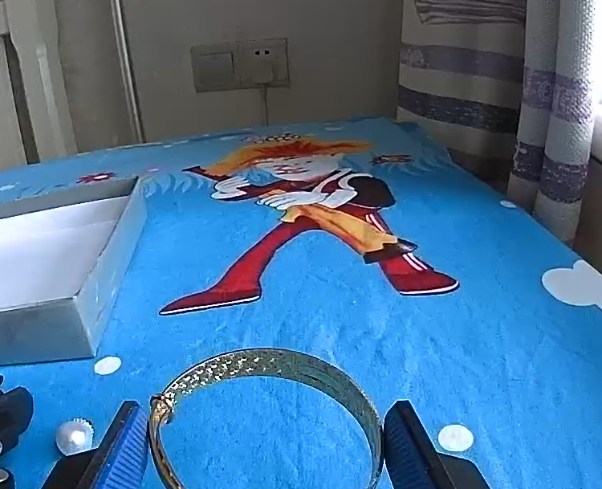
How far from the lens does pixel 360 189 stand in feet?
1.274

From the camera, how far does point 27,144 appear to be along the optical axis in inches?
35.96

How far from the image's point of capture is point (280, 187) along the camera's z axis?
0.400 m

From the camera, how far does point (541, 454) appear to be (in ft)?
0.478

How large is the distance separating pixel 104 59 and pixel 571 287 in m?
0.902

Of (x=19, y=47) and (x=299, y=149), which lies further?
(x=19, y=47)

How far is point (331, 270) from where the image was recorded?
27.1 cm

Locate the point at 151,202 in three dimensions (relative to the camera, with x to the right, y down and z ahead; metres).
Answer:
(-0.123, -0.036, 0.396)

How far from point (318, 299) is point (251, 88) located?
71.4 centimetres

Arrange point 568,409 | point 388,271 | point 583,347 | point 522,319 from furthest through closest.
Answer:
point 388,271 > point 522,319 > point 583,347 > point 568,409

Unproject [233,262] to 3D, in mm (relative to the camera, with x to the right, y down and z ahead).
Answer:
(-40, 10, 290)

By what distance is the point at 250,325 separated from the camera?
0.230 meters

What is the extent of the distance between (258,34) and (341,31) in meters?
0.147

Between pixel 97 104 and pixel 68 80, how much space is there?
8.4cm

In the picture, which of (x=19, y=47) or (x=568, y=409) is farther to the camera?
(x=19, y=47)

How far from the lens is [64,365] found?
0.681 ft

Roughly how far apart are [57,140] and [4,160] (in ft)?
0.544

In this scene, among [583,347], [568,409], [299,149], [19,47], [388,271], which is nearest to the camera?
[568,409]

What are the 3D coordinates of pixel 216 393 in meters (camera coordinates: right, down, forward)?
(-0.033, 0.059, 0.187)

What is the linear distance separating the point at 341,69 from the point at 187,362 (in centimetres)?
75.6

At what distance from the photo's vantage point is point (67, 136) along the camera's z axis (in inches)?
35.31

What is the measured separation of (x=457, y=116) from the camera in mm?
551
